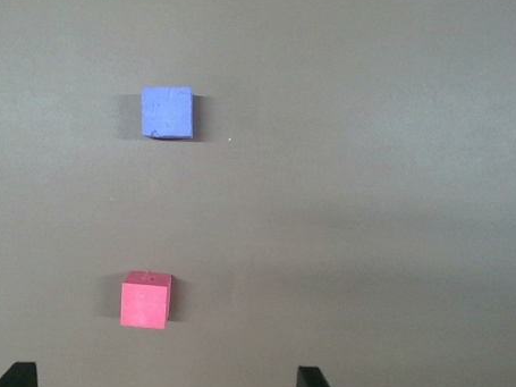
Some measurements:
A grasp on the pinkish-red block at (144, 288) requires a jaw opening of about 63 millimetres.
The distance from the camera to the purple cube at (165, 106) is 538 millimetres.
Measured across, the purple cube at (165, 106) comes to 61 millimetres.
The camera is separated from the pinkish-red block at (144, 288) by 575 millimetres.
